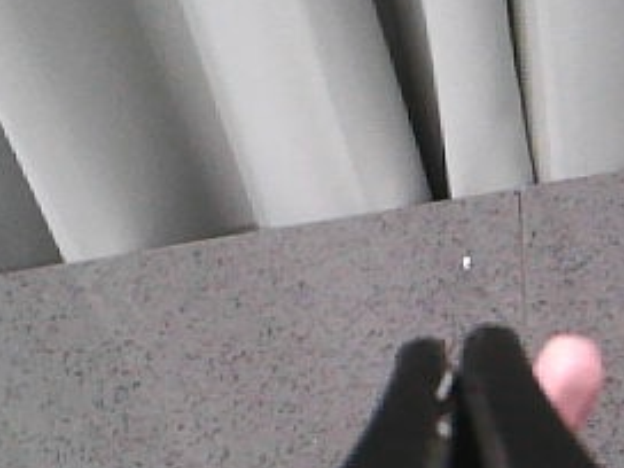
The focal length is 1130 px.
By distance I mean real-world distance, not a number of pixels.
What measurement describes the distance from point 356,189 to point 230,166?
71 millimetres

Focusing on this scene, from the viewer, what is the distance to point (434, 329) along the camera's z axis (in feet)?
1.56

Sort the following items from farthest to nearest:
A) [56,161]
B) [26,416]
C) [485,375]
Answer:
[56,161] → [26,416] → [485,375]

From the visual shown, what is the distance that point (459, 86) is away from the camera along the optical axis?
0.51 meters

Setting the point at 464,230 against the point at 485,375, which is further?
the point at 464,230

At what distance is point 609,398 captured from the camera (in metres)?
0.42

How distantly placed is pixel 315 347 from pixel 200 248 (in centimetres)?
10.9

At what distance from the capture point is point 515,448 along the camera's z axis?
0.09 m

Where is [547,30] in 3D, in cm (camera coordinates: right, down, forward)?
(10.2, -8.8, 48.2)

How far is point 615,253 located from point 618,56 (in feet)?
0.29

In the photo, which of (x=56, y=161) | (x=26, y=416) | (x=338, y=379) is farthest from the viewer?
(x=56, y=161)

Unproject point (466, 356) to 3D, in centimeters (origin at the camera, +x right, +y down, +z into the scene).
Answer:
(1.5, 1.2, 10.7)

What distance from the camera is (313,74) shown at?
1.684 feet

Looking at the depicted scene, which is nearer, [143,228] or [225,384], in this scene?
[225,384]

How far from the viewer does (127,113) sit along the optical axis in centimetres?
56.0

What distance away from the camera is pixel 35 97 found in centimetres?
53.6

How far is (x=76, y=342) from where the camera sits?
0.54 meters

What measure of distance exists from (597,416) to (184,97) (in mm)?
262

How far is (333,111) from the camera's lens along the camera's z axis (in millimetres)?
524

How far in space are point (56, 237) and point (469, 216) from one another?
21.6 centimetres

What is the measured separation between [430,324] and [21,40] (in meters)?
0.22

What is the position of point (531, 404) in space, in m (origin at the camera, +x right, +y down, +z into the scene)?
(0.018, 0.014, 0.096)

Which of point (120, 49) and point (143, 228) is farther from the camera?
point (143, 228)
